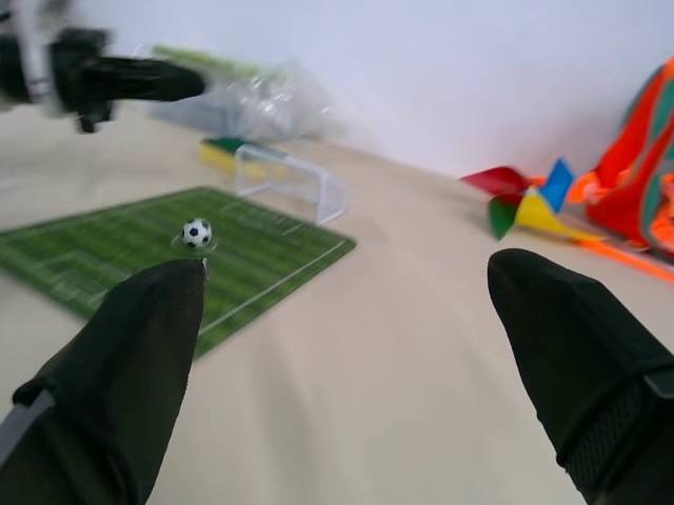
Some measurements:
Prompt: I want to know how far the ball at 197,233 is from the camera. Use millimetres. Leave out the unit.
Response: 336

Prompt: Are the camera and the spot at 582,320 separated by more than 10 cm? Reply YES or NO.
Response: NO

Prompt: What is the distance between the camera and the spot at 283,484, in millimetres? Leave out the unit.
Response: 165

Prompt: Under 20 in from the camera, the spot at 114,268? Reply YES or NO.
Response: YES

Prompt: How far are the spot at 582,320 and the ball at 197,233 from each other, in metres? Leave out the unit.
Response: 0.31

